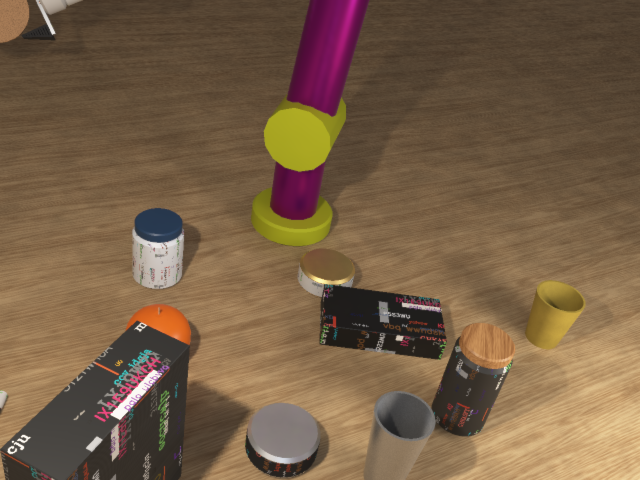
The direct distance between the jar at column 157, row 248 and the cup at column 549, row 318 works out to 55.9 centimeters.
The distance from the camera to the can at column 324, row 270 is 104.6 centimeters.
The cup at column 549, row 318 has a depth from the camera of 99.6 centimeters.
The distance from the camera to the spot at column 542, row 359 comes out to 101.7 centimeters.
